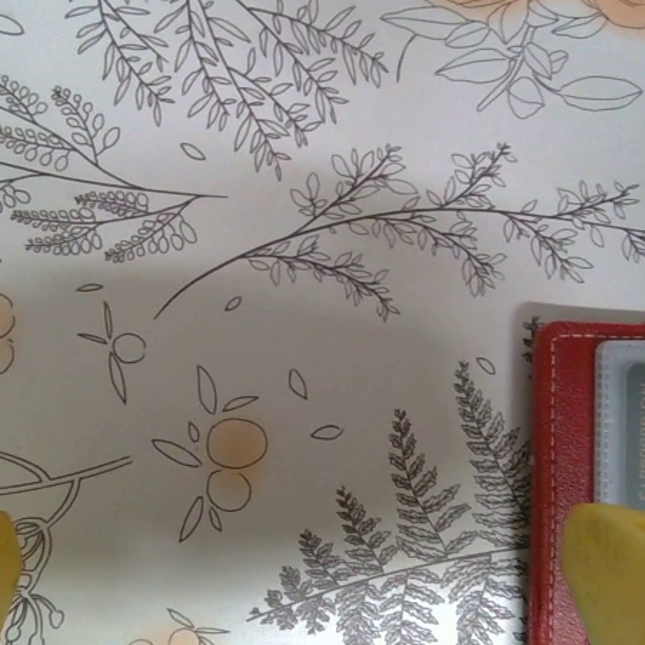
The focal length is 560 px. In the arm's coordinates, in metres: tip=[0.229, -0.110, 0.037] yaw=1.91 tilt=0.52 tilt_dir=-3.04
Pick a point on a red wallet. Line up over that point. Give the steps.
Red wallet: pixel (565, 345)
Spot straight below the gripper: (275, 495)
Offset right in the picture ≈ 0.064 m
Offset up in the picture ≈ 0.031 m
Picture right, in the arm's axes = (cos(yaw), sin(yaw)) = (cos(1.91), sin(1.91)) = (-0.333, 0.943)
Picture up, in the arm's axes = (-sin(yaw), cos(yaw)) = (-0.943, -0.333)
Move = offset right × picture right + offset up × picture up = 0.064 × (-0.333, 0.943) + 0.031 × (-0.943, -0.333) = (-0.051, 0.050) m
Target = tip + move = (0.229, -0.110) + (-0.051, 0.050) = (0.178, -0.060) m
Length of the move = √((-0.051)² + 0.050²) = 0.071 m
Already lined up (within 0.02 m)? 0.071 ≥ 0.02, so no
